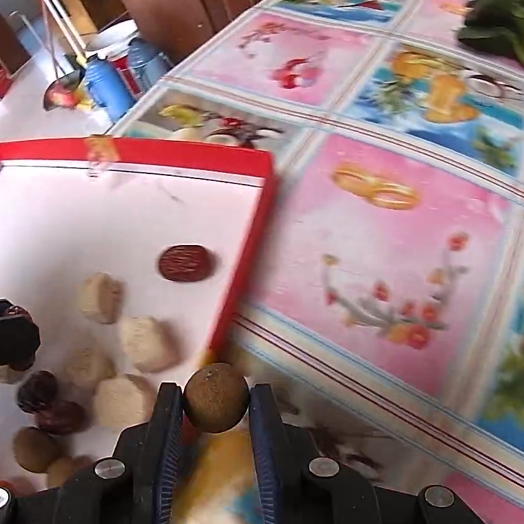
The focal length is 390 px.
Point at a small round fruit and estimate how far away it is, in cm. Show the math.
Pixel: (214, 391)
Edge pixels: (191, 422), (239, 374)
Apparent size = sqrt((239 - 191)^2 + (422 - 374)^2) = 68 px
Physical size ≈ 2.1 cm
Depth = focal length * physical size / apparent size = 390 * 2.1 / 68 = 12.0 cm
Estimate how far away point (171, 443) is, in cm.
9.2
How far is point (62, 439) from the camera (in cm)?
18.3
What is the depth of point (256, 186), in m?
0.220
